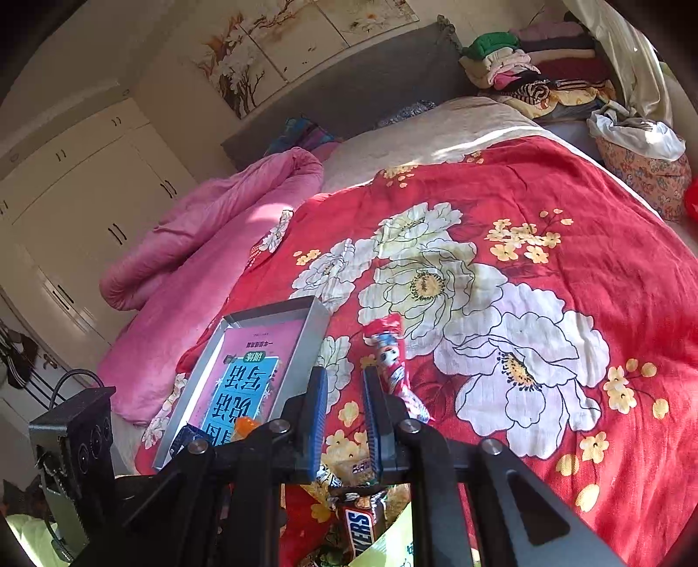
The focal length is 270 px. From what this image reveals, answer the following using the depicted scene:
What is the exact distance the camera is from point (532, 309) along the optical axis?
180 mm

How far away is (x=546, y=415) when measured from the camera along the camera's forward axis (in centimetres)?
13.6

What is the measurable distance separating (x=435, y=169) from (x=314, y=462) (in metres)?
0.565

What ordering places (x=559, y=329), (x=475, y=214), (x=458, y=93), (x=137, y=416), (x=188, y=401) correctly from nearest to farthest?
1. (x=559, y=329)
2. (x=475, y=214)
3. (x=188, y=401)
4. (x=137, y=416)
5. (x=458, y=93)

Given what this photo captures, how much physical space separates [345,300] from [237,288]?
304 millimetres

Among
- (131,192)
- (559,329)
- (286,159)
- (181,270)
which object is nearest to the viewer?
(559,329)

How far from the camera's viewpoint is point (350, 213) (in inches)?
22.11

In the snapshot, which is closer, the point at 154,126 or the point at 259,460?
the point at 259,460

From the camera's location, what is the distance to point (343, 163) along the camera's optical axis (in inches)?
41.85

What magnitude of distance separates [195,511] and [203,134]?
10.001 feet

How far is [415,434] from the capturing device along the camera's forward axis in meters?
0.072

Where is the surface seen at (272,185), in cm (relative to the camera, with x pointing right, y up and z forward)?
(-26.3, 42.9, 86.3)

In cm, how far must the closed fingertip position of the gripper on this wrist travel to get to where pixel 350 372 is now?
13.6

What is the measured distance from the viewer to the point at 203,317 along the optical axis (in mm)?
527

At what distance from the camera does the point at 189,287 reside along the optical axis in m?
0.574

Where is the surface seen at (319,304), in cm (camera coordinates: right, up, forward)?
(-3.3, 0.1, 34.0)

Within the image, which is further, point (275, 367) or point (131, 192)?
point (131, 192)

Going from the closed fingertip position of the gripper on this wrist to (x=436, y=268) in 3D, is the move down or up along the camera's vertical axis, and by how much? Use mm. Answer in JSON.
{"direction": "up", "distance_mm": 79}

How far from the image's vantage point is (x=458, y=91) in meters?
1.239

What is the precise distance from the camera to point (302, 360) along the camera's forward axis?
29.1cm

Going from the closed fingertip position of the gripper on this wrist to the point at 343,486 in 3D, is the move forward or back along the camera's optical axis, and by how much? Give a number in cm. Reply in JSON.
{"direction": "forward", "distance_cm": 3.7}

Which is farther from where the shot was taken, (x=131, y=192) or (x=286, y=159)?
(x=131, y=192)

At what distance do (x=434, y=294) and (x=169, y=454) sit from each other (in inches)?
17.40

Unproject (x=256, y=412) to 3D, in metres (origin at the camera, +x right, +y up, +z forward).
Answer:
(-0.108, -0.128, 0.291)

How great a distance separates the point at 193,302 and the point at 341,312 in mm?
387

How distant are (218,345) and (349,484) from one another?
0.359 m

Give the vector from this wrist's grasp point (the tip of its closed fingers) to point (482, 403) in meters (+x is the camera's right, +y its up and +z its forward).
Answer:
(0.097, -0.034, 0.037)
